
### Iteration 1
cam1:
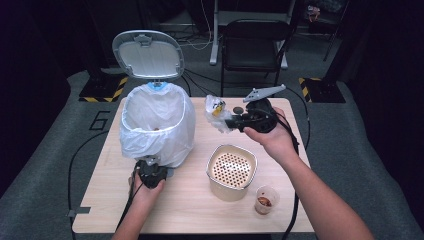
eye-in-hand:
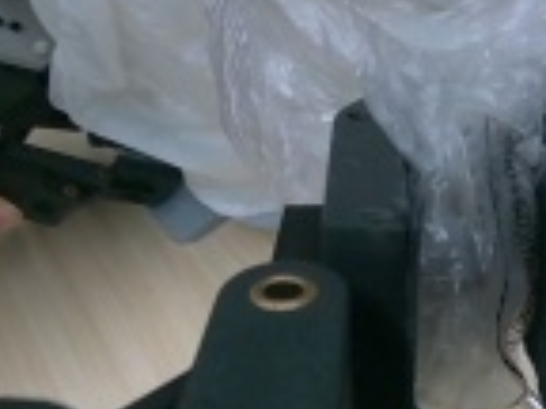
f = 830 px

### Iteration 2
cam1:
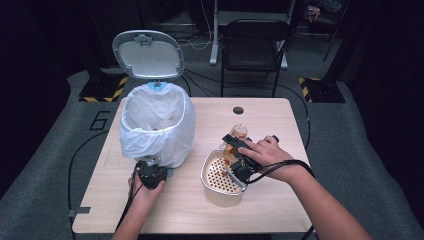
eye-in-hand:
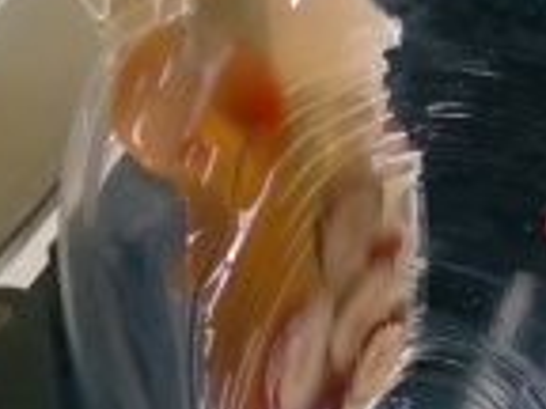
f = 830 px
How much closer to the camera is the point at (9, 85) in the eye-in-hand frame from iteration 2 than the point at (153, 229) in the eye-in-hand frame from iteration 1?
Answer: 31.2 centimeters
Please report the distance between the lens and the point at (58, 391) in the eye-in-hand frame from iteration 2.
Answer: roughly 6.8 centimeters
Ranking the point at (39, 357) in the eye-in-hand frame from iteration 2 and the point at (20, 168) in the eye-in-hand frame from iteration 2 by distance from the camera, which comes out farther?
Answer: the point at (20, 168) in the eye-in-hand frame from iteration 2
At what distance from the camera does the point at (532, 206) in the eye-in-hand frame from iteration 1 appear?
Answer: roughly 8.7 centimeters
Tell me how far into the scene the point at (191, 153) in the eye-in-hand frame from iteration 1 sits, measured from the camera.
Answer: roughly 33.6 centimeters
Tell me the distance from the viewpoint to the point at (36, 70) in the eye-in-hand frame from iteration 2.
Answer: roughly 11.8 centimeters
